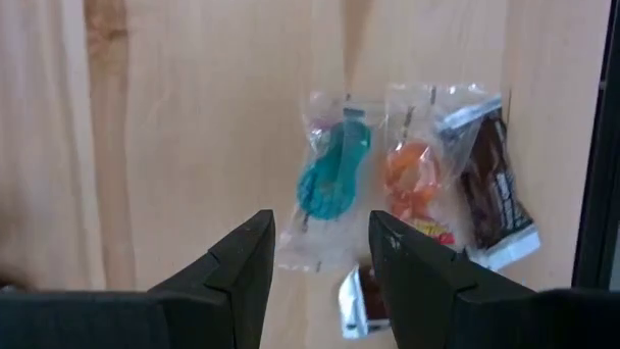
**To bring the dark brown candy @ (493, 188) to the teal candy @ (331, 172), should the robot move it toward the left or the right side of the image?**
Left

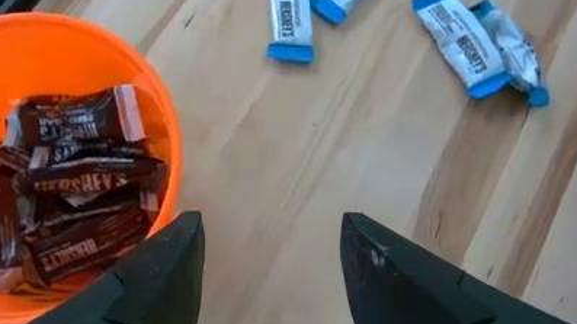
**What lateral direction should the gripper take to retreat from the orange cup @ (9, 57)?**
Right

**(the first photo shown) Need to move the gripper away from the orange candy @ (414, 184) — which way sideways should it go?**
Left

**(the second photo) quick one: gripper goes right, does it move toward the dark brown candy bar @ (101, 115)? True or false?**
False

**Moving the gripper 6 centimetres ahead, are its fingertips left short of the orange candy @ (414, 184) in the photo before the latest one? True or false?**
False

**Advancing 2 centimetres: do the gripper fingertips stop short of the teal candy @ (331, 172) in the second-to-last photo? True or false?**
True

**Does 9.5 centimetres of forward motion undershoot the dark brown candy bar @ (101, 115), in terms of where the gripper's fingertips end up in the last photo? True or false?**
True

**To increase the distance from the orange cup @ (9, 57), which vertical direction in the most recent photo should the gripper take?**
Down

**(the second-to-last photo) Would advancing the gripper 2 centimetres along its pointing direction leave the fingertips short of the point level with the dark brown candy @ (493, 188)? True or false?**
True

